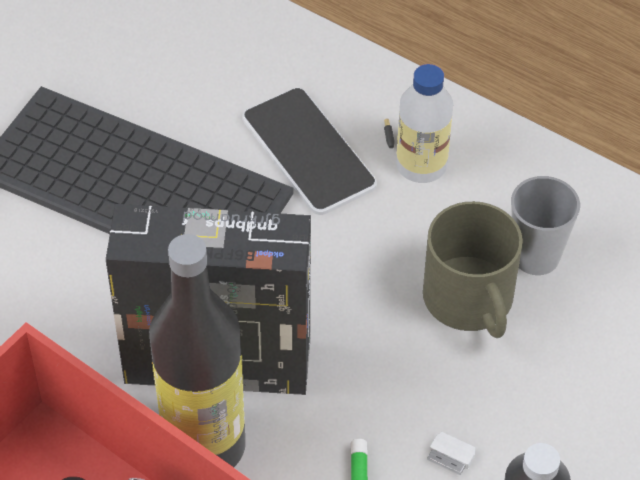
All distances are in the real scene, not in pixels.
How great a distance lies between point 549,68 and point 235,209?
122.3cm

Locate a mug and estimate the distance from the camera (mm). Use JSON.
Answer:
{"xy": [472, 251], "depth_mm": 1780}

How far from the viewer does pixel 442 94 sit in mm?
1769

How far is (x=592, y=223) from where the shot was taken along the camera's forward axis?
1.819 meters

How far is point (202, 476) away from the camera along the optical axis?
1549 millimetres

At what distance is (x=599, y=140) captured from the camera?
9.262 feet

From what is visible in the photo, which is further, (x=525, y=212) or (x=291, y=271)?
(x=525, y=212)

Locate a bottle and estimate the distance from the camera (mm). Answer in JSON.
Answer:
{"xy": [198, 356], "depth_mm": 1487}

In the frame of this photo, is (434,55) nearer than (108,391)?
No

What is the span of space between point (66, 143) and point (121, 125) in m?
0.060

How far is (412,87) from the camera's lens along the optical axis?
1772 millimetres

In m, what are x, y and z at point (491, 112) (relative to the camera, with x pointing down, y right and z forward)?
(-0.135, 0.181, 1.906)

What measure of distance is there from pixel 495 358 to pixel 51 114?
20.98 inches

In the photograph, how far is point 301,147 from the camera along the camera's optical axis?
1.865 m

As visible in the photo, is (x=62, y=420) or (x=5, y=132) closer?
(x=62, y=420)

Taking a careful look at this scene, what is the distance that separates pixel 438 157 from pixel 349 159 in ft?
0.314

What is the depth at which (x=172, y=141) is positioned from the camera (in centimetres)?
186.2

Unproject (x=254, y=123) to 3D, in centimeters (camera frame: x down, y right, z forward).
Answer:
(-12.2, -6.8, 188.4)

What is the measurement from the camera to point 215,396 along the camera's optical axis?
1.534 metres
